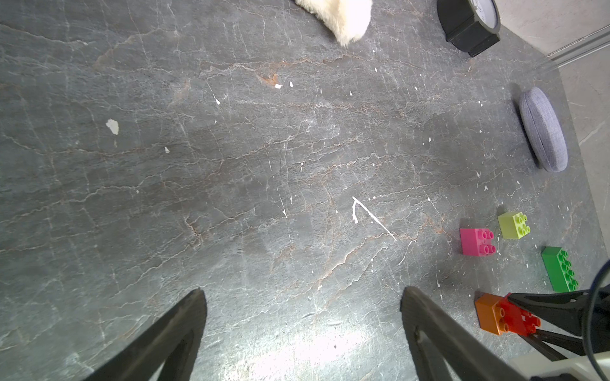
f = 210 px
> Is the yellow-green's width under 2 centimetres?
no
